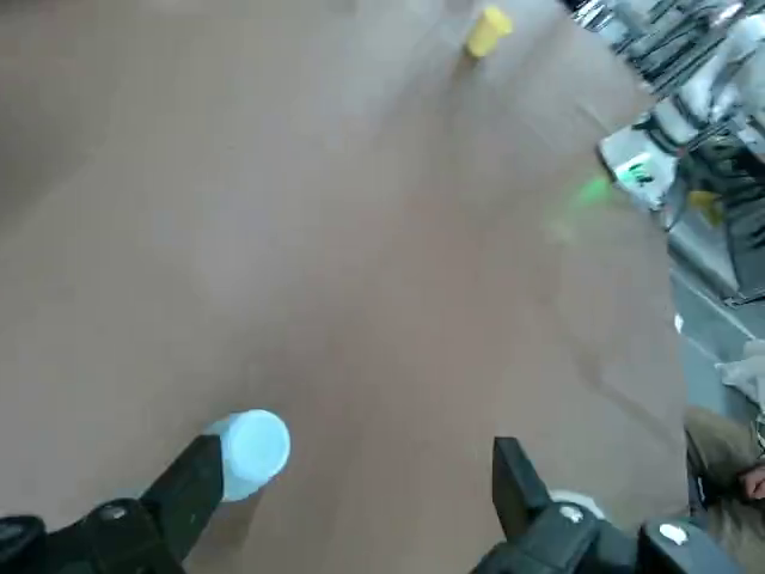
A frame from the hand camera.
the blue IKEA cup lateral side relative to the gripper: left
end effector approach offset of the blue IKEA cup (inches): 8.0
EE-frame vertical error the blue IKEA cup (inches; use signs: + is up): -4.1
